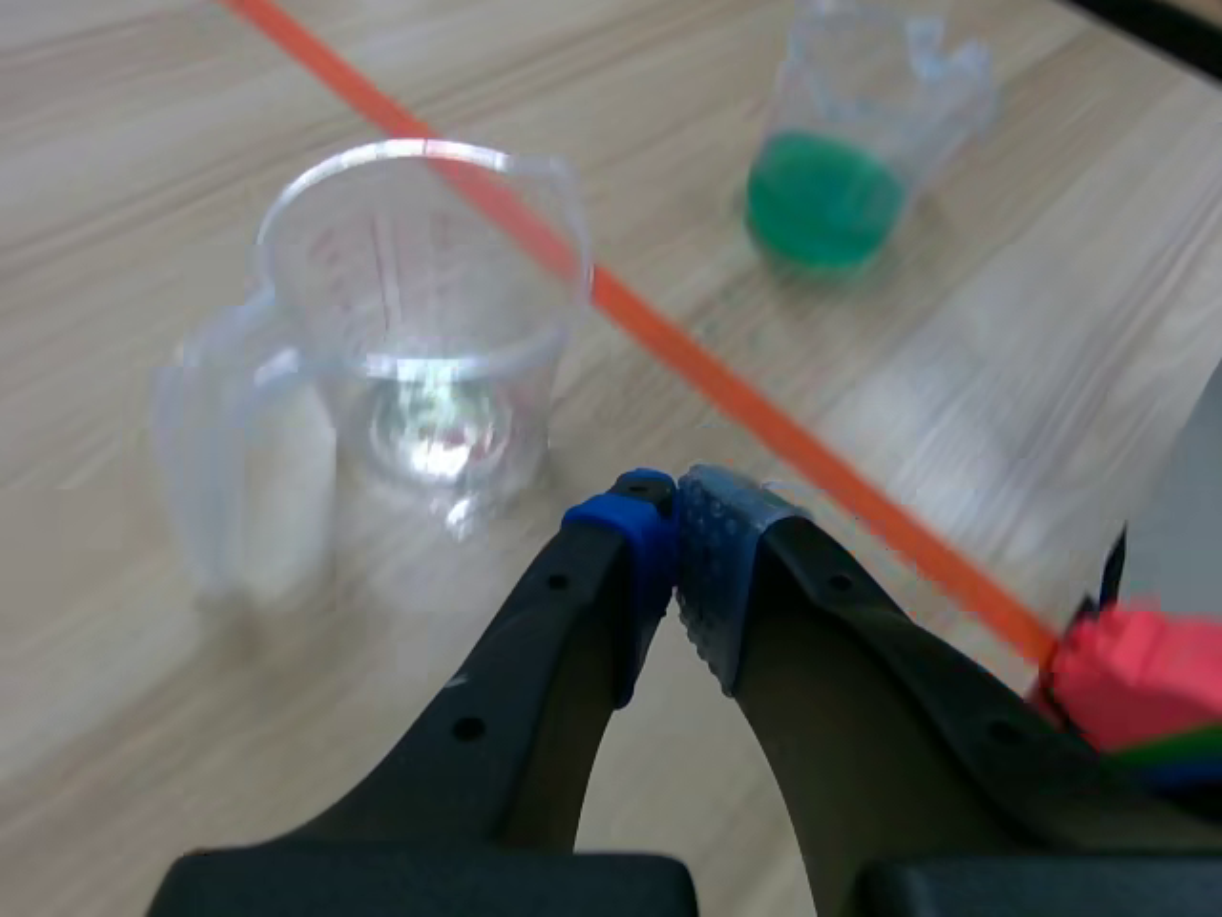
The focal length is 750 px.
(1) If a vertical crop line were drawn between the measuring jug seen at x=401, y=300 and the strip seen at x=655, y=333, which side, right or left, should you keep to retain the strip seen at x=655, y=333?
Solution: right
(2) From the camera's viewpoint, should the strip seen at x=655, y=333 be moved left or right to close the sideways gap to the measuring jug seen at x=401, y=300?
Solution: left
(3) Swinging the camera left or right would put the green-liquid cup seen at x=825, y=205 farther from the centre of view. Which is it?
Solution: left
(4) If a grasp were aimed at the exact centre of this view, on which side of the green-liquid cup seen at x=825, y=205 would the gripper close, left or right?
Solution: left
